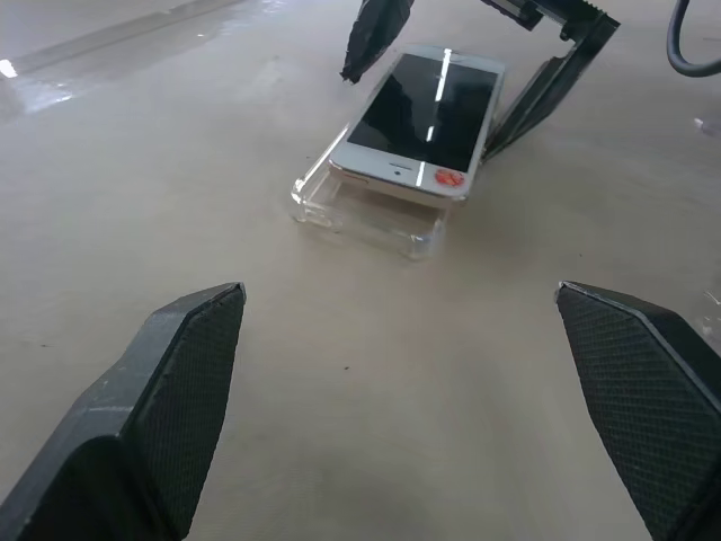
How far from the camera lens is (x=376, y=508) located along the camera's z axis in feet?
0.32

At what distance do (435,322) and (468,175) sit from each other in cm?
6.6

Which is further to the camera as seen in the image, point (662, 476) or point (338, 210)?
point (338, 210)

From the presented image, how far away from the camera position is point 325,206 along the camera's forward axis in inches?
6.77

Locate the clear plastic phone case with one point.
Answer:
(367, 213)

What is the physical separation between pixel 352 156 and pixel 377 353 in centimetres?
8.5

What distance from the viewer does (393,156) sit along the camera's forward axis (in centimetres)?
17.8

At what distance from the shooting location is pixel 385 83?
21.0 centimetres

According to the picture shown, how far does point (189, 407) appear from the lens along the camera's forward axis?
7.0cm

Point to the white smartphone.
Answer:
(426, 107)

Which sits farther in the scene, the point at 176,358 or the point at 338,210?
the point at 338,210

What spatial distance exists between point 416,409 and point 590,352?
4.7 cm

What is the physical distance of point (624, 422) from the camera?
74 mm

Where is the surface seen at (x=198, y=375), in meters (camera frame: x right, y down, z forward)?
(-0.027, 0.017, 0.074)

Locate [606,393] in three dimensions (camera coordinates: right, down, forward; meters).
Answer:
(0.045, 0.022, 0.080)

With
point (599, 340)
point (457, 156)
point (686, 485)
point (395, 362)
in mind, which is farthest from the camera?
point (457, 156)

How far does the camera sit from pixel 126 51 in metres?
0.23

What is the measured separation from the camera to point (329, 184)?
0.589 ft

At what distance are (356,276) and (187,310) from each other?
8.1 centimetres
